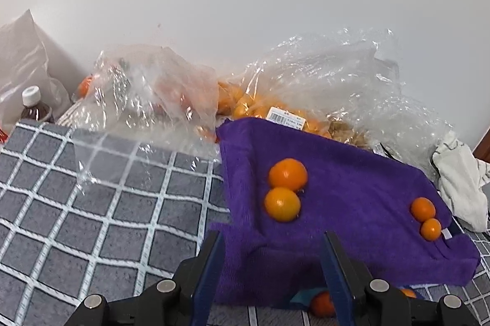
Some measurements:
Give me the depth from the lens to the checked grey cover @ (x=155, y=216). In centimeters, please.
Depth: 20.1 centimeters.
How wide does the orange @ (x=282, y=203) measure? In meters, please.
About 0.036 meters, judging by the image.
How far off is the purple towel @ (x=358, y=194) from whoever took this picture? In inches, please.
That's 13.4 inches.
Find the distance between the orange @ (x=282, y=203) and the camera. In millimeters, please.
Its depth is about 237 millimeters.
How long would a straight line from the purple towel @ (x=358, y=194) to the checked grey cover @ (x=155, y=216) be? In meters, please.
approx 0.260 meters
